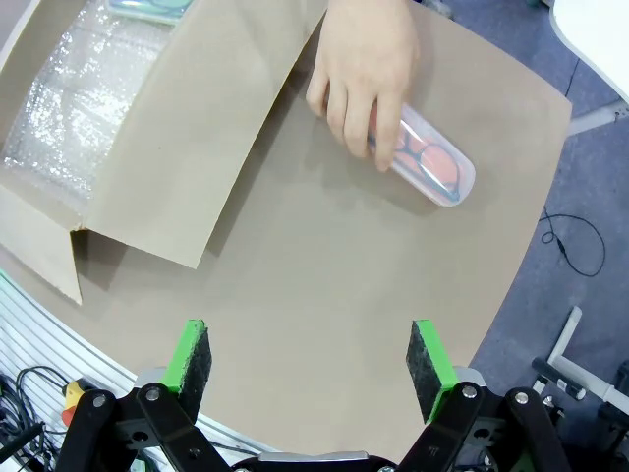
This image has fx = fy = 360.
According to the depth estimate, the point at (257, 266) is 15.6 in from the camera.
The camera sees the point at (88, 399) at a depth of 3.2 in.
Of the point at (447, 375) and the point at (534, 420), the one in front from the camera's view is the point at (534, 420).
